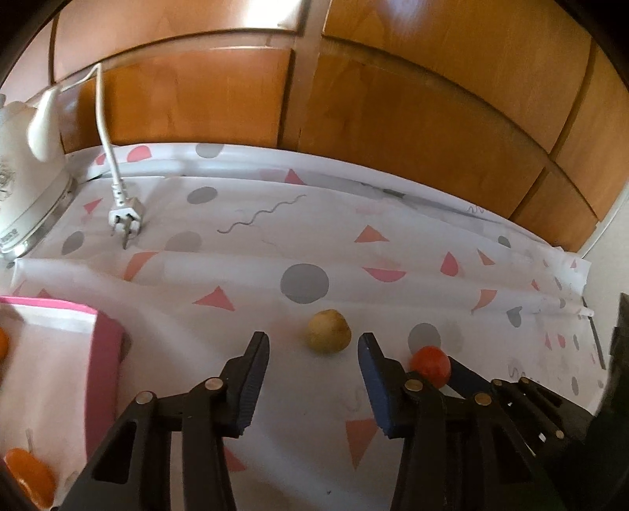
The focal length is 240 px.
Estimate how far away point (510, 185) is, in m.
0.253
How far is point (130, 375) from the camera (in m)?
0.100
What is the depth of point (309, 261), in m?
0.155
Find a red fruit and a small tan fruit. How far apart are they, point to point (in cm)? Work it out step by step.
Red fruit: at (431, 363), depth ≈ 13.1 cm
Small tan fruit: at (328, 329), depth ≈ 13.0 cm
Difference across the image ≈ 7.0 cm
Depth difference = 13.1 - 13.0 = 0.1 cm
Straight-line distance = √(difference across the image² + depth difference²) = √(7.0² + 0.1²) = 7.0 cm
